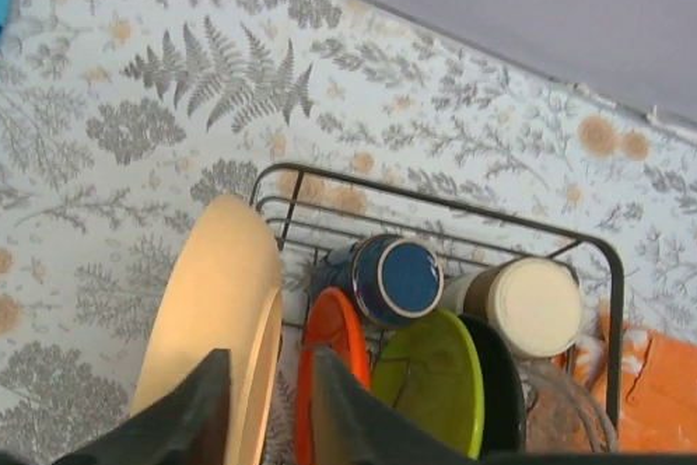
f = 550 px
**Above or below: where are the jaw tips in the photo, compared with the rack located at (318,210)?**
Below.

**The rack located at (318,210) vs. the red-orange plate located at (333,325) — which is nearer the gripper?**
The red-orange plate.

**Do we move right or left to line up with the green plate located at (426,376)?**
Right.

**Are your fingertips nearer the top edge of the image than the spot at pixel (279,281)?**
No.

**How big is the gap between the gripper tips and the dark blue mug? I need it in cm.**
20.4 centimeters.

